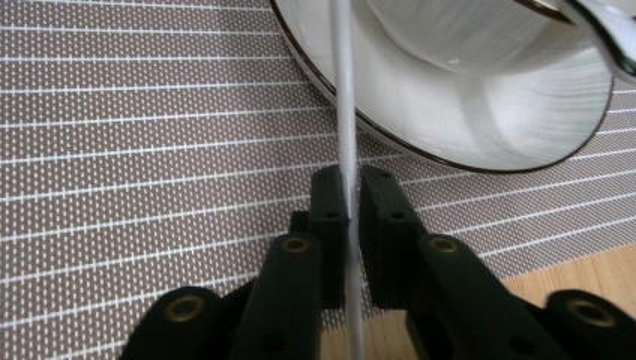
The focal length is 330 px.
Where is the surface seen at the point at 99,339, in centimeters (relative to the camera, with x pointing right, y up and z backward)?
(-6.8, -5.0, -10.1)

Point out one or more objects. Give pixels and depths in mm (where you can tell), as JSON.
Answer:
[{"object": "thin white stick", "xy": [344, 113]}, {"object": "dark-rimmed white plate", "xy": [464, 128], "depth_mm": 151}, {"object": "striped brown placemat", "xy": [150, 135], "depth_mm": 121}]

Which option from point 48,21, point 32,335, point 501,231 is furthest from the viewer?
point 501,231

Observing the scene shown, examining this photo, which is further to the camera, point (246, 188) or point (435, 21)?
point (246, 188)

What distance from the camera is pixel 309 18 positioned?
5.80 inches

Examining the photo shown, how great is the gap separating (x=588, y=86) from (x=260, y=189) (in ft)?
0.543

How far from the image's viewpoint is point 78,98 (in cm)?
11.8

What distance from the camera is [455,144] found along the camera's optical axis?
0.467 ft

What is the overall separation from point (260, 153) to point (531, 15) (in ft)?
0.322

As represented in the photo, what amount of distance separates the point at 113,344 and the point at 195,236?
41 mm

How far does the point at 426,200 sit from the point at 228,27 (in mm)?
116

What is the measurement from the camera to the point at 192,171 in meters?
0.122

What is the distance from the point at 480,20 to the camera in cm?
9.5

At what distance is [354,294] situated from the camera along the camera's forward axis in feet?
0.307

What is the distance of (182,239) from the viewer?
0.115m

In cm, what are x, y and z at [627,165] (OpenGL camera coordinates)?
(18.3, 0.8, -19.1)

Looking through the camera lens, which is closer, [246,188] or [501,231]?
[246,188]

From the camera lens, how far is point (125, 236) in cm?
11.0
